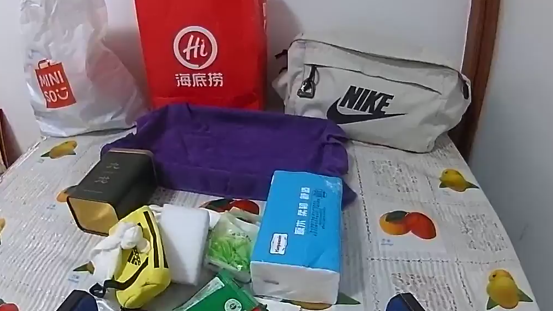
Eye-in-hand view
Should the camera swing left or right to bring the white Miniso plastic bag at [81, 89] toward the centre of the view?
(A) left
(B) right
(A)

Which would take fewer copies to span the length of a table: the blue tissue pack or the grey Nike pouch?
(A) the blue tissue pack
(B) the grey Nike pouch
(B)

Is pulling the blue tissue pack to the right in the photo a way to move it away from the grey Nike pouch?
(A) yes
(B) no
(B)

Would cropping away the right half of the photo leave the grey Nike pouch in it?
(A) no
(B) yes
(A)

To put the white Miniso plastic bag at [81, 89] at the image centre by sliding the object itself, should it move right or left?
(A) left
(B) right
(B)

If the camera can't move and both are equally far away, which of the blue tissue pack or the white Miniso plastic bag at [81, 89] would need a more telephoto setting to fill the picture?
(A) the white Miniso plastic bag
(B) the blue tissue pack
(B)

